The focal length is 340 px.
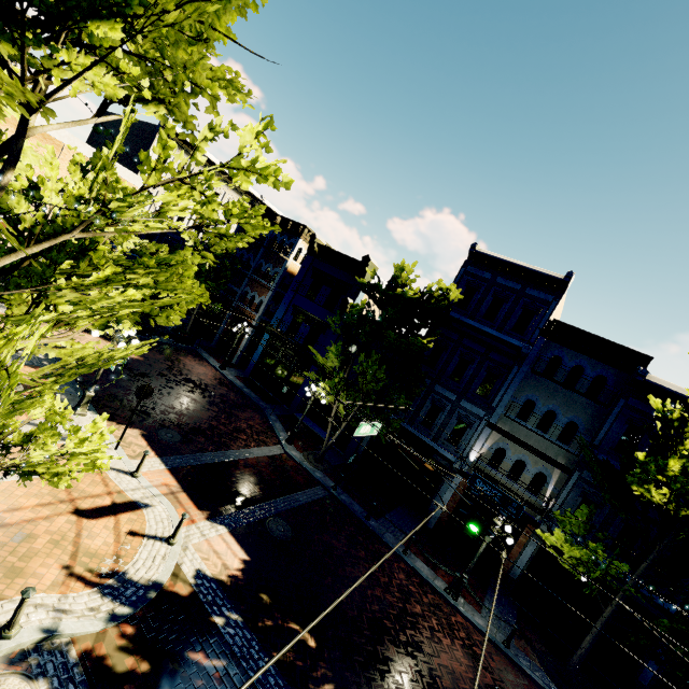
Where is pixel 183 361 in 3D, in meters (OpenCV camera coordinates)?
(-10.34, 1.07, 22.14)

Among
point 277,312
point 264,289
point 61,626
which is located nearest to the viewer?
point 61,626

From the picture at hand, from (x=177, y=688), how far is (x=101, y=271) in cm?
752

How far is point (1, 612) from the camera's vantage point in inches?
235

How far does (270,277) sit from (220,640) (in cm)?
2288

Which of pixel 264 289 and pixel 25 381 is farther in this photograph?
pixel 264 289

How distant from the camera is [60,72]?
298 cm

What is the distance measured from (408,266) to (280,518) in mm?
12099

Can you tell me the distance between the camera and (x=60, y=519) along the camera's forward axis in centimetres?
806

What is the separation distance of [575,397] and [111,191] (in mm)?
18782

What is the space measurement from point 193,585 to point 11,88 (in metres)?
9.77

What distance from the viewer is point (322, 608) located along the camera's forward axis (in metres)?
9.69

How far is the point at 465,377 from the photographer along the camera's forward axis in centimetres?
1898

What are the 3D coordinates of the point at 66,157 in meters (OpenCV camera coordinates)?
(-17.15, -11.51, 21.23)

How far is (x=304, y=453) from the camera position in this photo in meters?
18.1

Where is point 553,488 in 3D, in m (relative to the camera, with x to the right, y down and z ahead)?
(9.69, 6.65, 15.95)

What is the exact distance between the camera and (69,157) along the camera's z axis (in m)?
21.3

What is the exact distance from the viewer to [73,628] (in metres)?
6.30

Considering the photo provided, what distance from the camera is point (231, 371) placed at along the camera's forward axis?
24.7 m

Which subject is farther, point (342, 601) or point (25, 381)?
point (342, 601)

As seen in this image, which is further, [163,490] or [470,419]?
[470,419]

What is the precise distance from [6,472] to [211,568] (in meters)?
5.57

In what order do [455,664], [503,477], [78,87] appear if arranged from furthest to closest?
[503,477] > [455,664] > [78,87]
